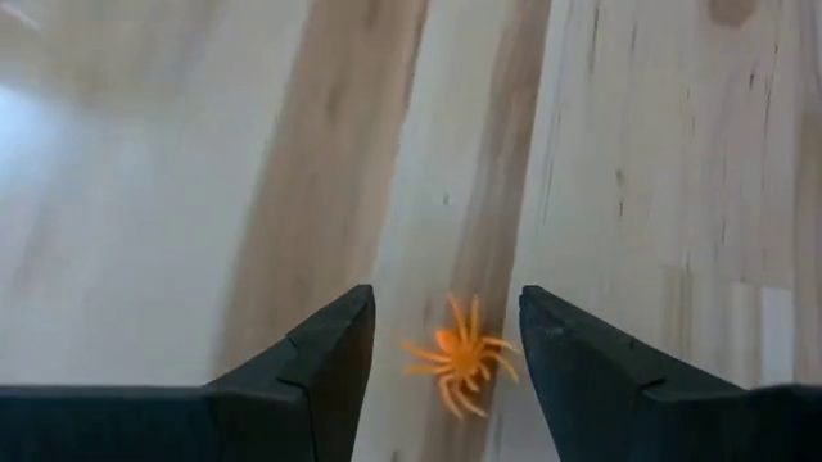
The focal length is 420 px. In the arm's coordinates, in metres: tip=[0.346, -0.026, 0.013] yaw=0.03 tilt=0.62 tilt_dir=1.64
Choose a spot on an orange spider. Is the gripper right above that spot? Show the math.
Orange spider: at (460, 342)
Going straight down, the gripper lands at: (448, 313)
Offset right in the image ≈ 0.004 m
Offset up in the image ≈ -0.008 m
Image right, in the arm's axes = (cos(yaw), sin(yaw)) = (cos(0.03), sin(0.03)) = (1.000, 0.030)
Image up, in the arm's axes = (-sin(yaw), cos(yaw)) = (-0.030, 1.000)
Move = offset right × image right + offset up × image up = 0.004 × (1.000, 0.030) + (-0.008) × (-0.030, 1.000) = (0.004, -0.008) m
Goal = tip + move = (0.346, -0.026) + (0.004, -0.008) = (0.350, -0.034) m
Distance to move = √(0.004² + (-0.008)²) = 0.009 m
Lined up (within 0.02 m)? 0.009 < 0.02, so yes
